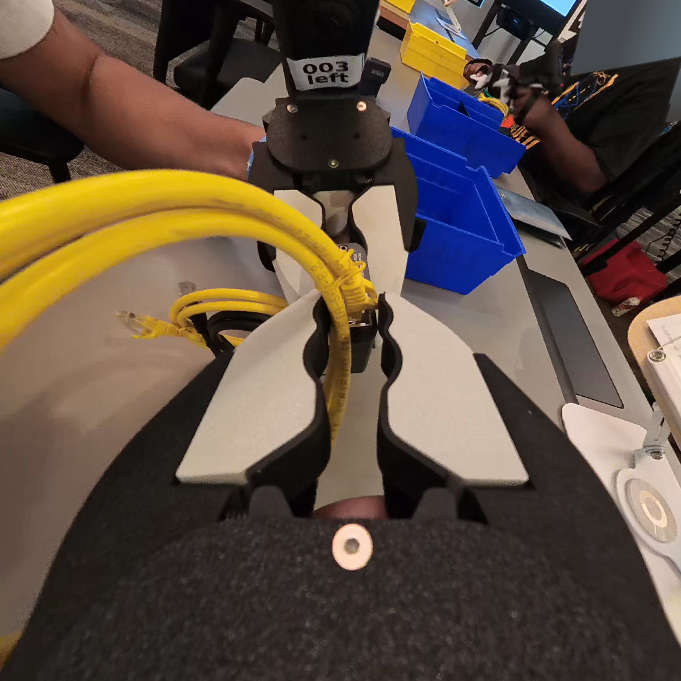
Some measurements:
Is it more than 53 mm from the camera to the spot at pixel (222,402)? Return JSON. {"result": true}
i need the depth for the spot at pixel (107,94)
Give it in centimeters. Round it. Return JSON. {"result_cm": 31}
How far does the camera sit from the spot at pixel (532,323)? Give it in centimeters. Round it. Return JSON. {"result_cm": 49}
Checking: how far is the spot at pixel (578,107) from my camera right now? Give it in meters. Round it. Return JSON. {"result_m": 0.92}
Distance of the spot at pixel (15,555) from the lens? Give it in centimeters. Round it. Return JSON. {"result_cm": 20}
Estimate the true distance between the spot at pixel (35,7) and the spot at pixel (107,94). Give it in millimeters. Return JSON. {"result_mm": 65}
